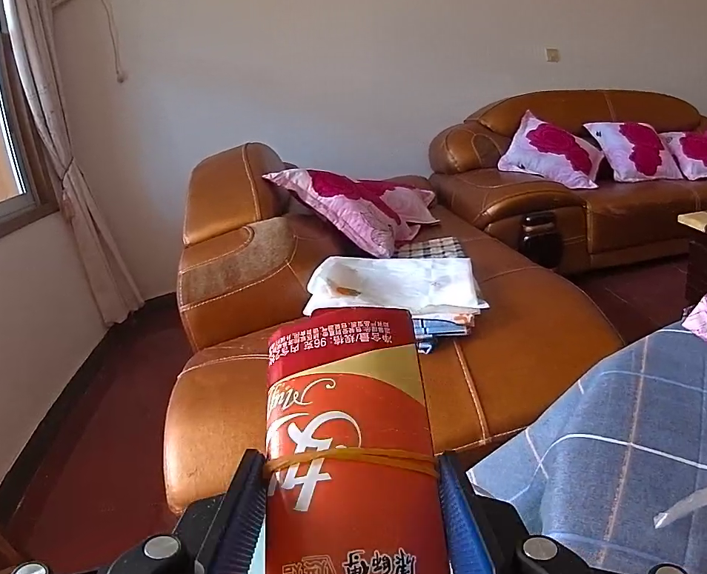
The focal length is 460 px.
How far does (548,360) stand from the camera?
0.814 metres

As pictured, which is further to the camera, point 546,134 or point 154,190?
point 154,190

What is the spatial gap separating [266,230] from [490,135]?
1.529 metres

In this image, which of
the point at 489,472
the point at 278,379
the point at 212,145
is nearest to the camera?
the point at 278,379

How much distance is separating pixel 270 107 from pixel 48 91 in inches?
48.36

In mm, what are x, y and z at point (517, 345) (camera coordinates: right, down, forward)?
(321, 108, 851)

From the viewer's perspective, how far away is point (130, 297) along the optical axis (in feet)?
7.979

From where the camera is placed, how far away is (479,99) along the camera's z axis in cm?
247.9

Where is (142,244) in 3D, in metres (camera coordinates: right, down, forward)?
(-1.220, -0.279, 2.466)

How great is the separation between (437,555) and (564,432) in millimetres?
266

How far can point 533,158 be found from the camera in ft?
6.543

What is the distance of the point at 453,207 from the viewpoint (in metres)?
2.045

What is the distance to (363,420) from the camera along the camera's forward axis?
11.2cm

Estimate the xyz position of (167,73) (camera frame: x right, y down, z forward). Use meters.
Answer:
(-1.014, -1.222, 2.212)

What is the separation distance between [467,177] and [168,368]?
1671 mm

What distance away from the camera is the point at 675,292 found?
5.315ft

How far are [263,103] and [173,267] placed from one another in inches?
42.24

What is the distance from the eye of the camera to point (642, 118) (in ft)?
7.218

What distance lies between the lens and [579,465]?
0.881 feet

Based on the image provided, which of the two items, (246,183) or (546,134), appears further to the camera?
(546,134)

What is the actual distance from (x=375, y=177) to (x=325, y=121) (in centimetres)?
42.5

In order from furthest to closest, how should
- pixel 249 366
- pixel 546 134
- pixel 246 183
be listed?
pixel 546 134, pixel 246 183, pixel 249 366
